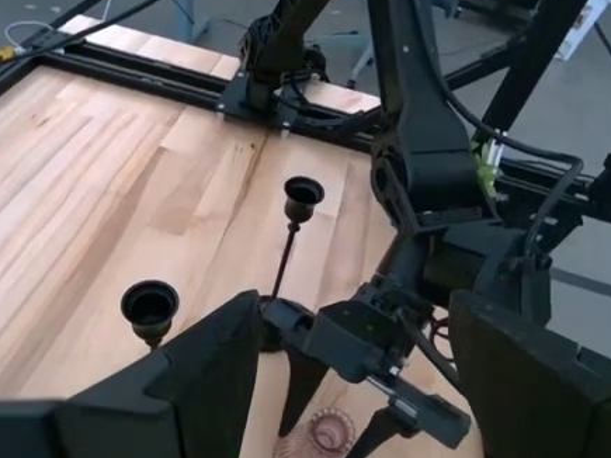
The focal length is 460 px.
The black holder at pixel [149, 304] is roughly 3.2 centimeters across.
